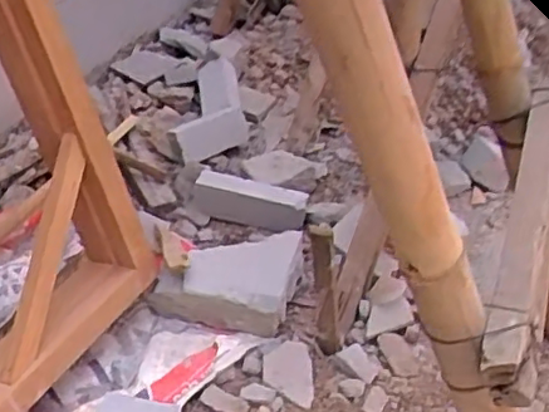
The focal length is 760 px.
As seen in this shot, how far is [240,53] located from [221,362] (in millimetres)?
966

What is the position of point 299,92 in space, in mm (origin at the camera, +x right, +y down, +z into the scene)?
(60, -270, 1806)

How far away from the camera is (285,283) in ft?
4.070

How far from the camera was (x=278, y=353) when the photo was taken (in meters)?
1.212

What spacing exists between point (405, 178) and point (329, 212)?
779 millimetres

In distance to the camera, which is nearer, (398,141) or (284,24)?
(398,141)

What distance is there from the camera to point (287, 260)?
1267 mm

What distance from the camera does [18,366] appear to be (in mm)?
1077

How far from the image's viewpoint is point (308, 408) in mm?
1136

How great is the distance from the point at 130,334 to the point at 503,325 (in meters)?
0.731

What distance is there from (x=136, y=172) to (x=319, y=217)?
1.258ft

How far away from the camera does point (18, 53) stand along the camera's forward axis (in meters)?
1.043

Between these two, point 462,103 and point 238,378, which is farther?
point 462,103

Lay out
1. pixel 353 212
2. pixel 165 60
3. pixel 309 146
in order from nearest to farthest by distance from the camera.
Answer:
pixel 353 212
pixel 309 146
pixel 165 60

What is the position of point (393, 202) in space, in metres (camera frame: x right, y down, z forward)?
(0.109, -0.003, 0.694)

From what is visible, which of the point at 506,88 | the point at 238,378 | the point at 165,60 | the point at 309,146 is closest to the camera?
the point at 506,88

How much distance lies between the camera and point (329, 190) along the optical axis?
1551 mm

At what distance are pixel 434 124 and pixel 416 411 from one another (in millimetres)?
807

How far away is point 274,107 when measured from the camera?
173.9cm

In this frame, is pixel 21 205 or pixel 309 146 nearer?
pixel 21 205

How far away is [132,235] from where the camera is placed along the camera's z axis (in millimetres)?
1214

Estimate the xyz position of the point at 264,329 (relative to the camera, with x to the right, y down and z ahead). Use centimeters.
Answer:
(-1.6, 20.2, 123.9)

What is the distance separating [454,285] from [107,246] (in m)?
0.682
